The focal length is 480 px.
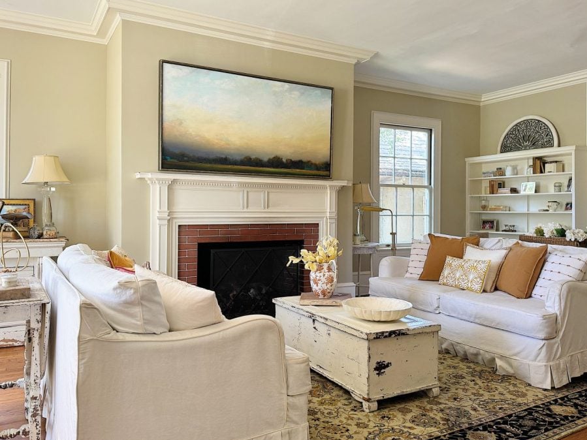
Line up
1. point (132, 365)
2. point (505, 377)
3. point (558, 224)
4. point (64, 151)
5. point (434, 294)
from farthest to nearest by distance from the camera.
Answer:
point (558, 224) → point (64, 151) → point (434, 294) → point (505, 377) → point (132, 365)

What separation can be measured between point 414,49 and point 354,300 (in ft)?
10.5

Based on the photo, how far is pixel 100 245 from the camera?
15.0ft

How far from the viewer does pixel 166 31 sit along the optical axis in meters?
4.21

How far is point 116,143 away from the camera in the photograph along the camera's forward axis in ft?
13.8

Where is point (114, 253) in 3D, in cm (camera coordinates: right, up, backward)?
(-113, -21, -301)

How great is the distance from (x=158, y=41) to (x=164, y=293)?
9.73 feet

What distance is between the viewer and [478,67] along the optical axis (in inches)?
225

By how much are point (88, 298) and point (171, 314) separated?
1.13 ft

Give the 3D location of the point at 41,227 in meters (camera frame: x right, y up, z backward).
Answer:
(-2.29, -0.07, -4.32)

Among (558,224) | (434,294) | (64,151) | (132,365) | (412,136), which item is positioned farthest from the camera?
(412,136)

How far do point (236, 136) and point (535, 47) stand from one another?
3252mm

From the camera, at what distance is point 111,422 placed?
5.45 feet

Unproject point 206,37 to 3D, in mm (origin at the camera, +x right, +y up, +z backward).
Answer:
(-802, 1669, -4401)

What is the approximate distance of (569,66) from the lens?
18.6 ft

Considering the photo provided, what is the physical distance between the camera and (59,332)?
2033mm

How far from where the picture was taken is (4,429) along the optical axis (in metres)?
2.27

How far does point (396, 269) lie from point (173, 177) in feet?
7.20

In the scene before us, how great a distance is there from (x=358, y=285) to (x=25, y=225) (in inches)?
138

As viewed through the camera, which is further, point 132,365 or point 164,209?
point 164,209

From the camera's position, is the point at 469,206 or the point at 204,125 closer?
the point at 204,125

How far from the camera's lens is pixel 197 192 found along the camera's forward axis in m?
4.30

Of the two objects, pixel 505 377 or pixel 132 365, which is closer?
pixel 132 365
